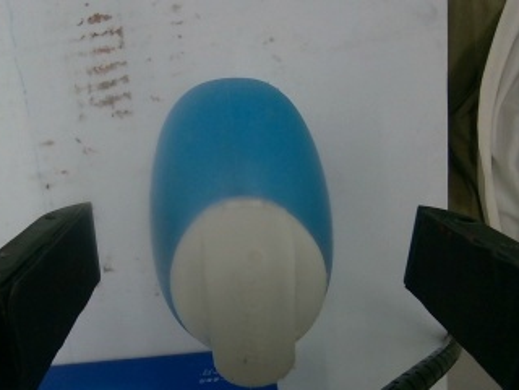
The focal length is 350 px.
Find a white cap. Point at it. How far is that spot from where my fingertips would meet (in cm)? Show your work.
Where the fingertips would meet: at (246, 219), depth ≈ 11.4 cm
White cap: at (247, 272), depth ≈ 6.5 cm
Forward = object depth − fingertip depth = 6.5 − 11.4 = -4.9 cm
Right of the fingertips ≈ -0.4 cm
Down from the fingertips ≈ 0.6 cm
Straight-line distance = √(forward² + right² + down²) = √((-4.9)² + (-0.4)² + 0.6²) = 5.0 cm
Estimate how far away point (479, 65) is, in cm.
31.4
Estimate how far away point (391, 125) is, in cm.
24.8
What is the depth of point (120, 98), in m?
0.24
